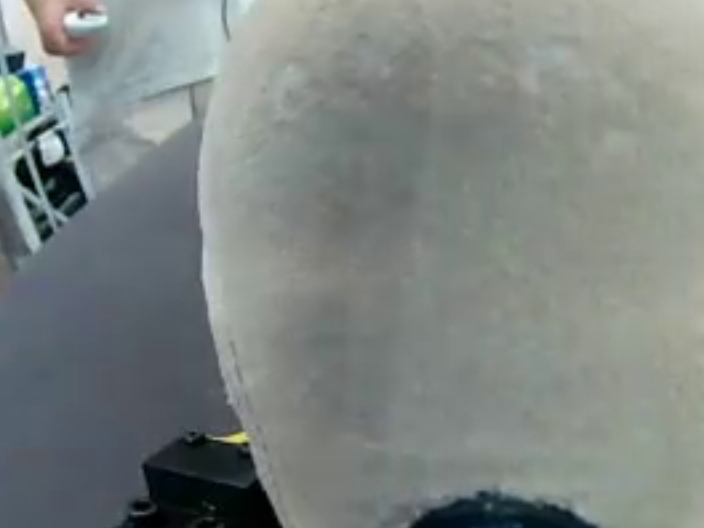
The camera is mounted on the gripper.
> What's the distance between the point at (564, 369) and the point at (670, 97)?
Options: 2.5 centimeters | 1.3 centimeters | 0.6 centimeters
2.5 centimeters
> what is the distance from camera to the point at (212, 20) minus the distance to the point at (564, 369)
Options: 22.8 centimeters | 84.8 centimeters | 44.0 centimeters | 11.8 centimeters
84.8 centimeters
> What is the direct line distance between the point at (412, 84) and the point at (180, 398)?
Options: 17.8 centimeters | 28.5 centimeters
17.8 centimeters
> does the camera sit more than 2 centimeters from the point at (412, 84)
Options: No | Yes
Yes
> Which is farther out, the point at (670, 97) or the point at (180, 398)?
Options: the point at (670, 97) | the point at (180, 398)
the point at (180, 398)
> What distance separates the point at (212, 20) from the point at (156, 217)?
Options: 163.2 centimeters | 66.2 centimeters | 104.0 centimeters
66.2 centimeters
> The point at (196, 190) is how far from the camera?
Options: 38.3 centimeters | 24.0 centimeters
38.3 centimeters
